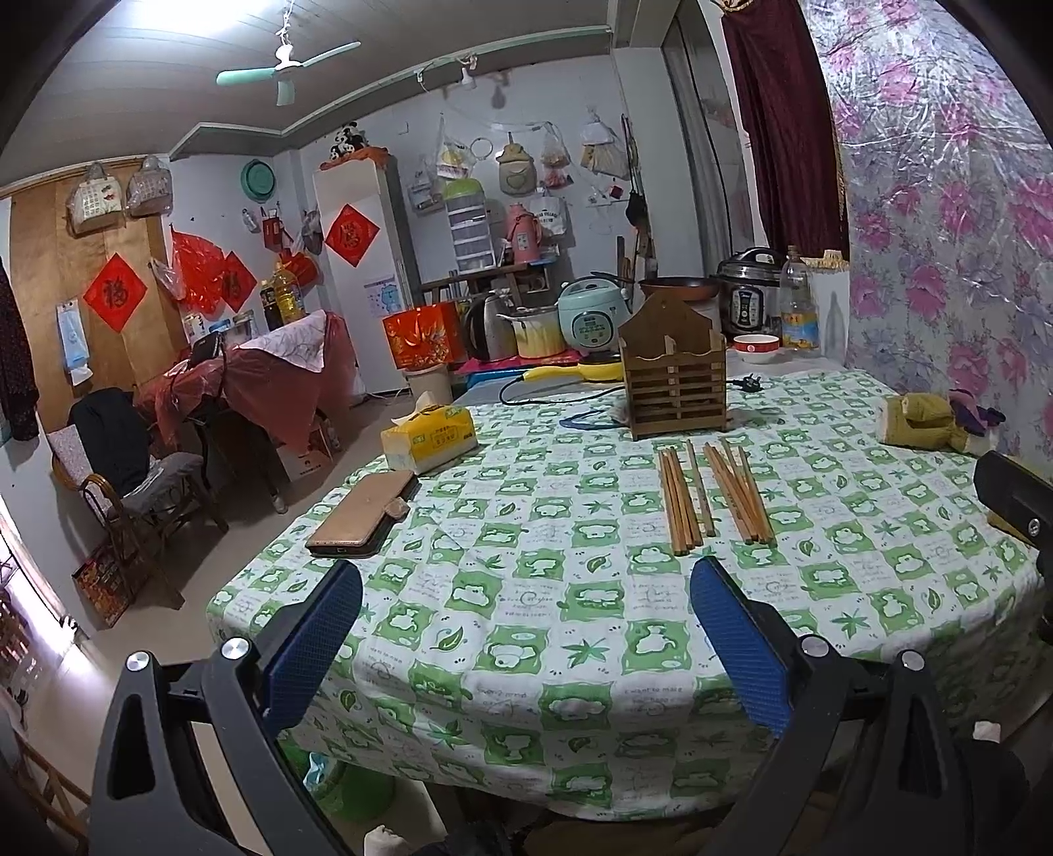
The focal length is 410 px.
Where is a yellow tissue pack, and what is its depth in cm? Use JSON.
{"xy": [433, 435], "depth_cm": 56.2}
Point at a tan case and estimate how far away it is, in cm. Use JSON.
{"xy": [356, 527], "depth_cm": 40.6}
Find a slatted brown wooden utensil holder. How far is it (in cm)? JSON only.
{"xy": [674, 357], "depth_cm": 51.0}
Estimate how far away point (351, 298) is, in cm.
250.0
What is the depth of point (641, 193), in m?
2.133
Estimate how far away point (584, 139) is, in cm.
203.8
